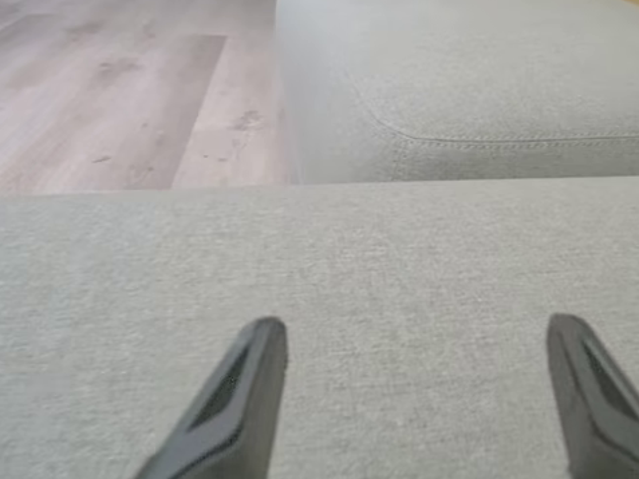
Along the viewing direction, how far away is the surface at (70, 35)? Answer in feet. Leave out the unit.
7.3

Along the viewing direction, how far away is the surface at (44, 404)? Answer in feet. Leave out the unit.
0.6

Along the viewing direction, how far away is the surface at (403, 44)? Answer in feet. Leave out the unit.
2.3

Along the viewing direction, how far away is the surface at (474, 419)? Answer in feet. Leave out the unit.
0.6

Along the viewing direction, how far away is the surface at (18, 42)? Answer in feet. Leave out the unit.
7.0

